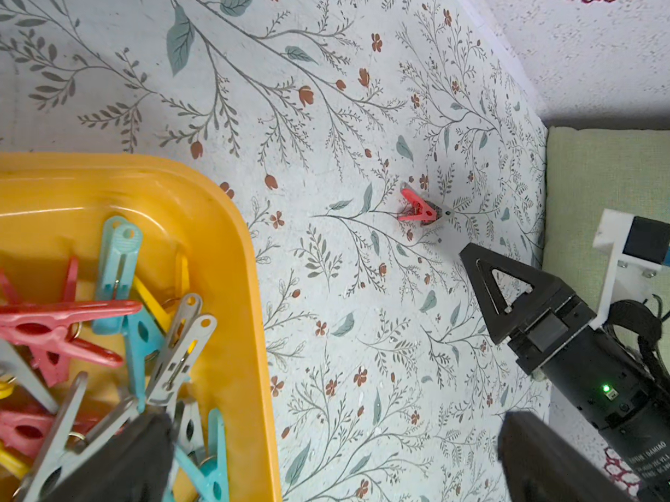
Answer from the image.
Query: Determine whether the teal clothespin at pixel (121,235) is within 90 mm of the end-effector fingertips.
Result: No
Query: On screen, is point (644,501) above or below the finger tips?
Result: Below
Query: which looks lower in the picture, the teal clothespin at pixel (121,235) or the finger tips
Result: The finger tips
